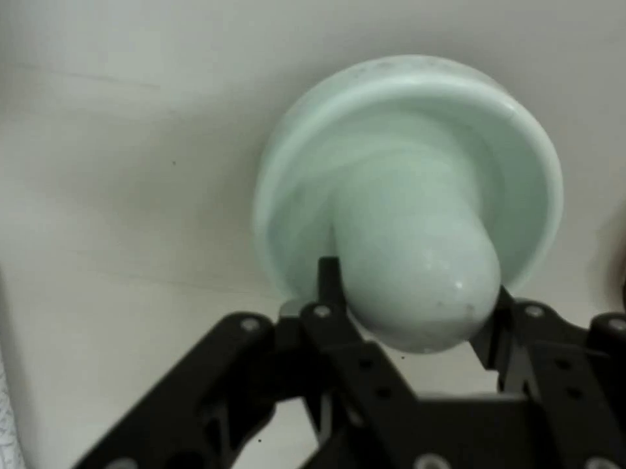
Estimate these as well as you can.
- How far is the spot at (66, 114) from me, looking through this camera? Roughly is fine. Tell me briefly.
- It's roughly 202 millimetres from the lens.
- How far is the spot at (263, 100) from me, looking through this camera? Roughly is fine. Tell me briefly.
- It's roughly 193 millimetres from the lens.
- How far is the spot at (30, 380) from me, looking through this camera? Roughly is fine. Tell me briefly.
- It's roughly 316 millimetres from the lens.
- How far is the spot at (374, 273) from me, looking through this camera? Roughly is fine. Tell me briefly.
- It's roughly 137 millimetres from the lens.
- How far is the spot at (38, 182) from me, looking through this camera? Roughly is fine. Tell me briefly.
- It's roughly 223 millimetres from the lens.
- How far is the spot at (120, 273) from me, looking through this camera? Roughly is fine. Tell me briefly.
- It's roughly 254 millimetres from the lens.
